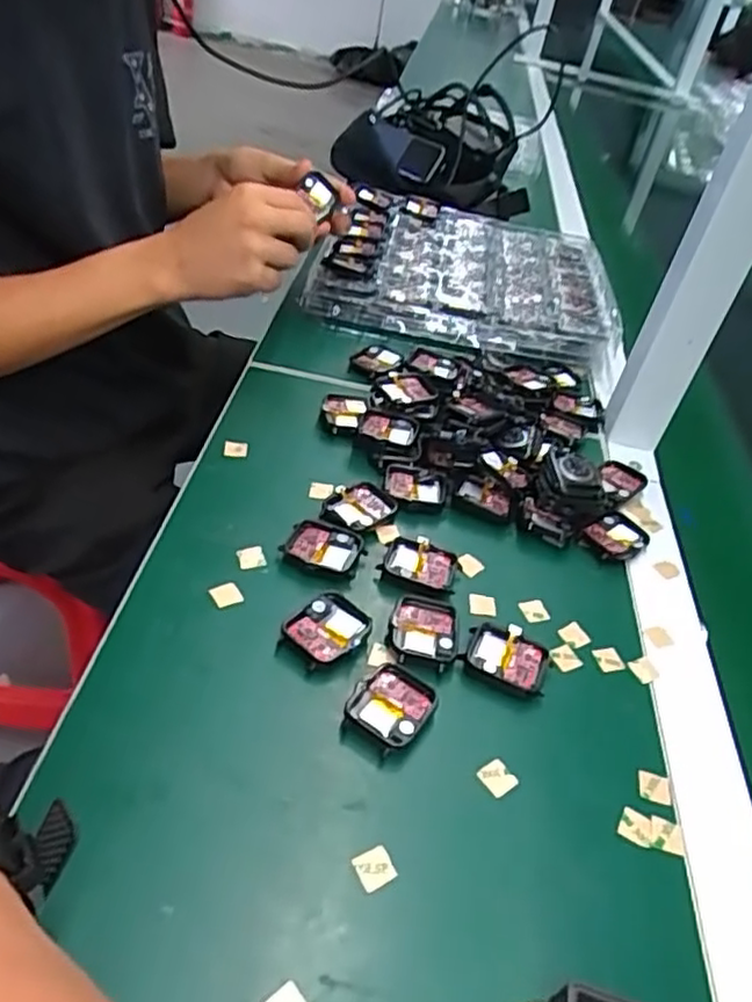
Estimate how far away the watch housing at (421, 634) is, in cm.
41.6
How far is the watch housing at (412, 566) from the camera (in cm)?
45.8
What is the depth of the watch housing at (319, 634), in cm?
40.8
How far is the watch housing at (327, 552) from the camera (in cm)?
45.6
